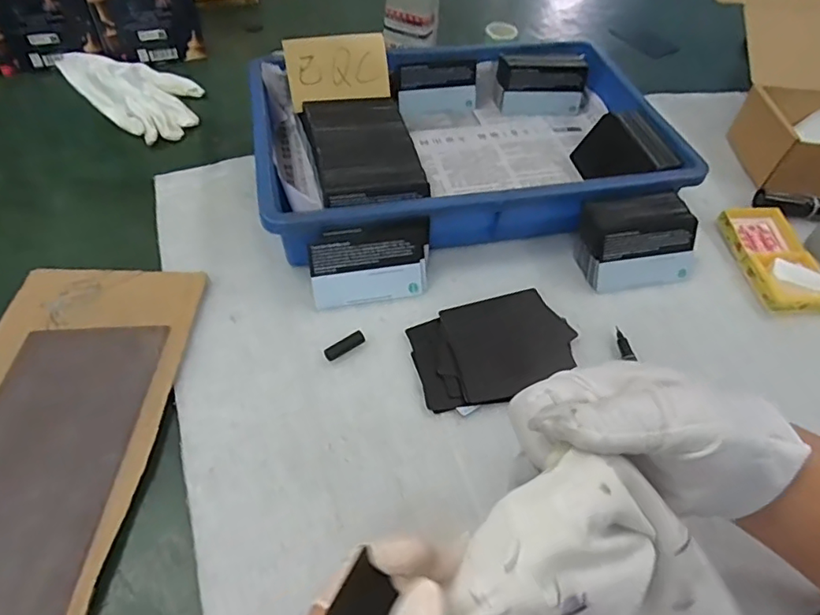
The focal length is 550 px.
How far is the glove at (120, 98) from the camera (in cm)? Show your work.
Edges: (60, 72), (199, 119)
True size ≈ 15.5 cm
Size in pixels = √((199 − 60)² + (119 − 72)²) = 147 px
Distance = focal length × true size ÷ size in pixels = 550 × 15.5 ÷ 147 = 58.0 cm
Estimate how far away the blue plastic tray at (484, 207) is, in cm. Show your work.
Edges: (256, 193), (706, 161)
True size ≈ 41.7 cm
Size in pixels = √((706 − 256)² + (193 − 161)²) = 451 px
Distance = focal length × true size ÷ size in pixels = 550 × 41.7 ÷ 451 = 50.9 cm
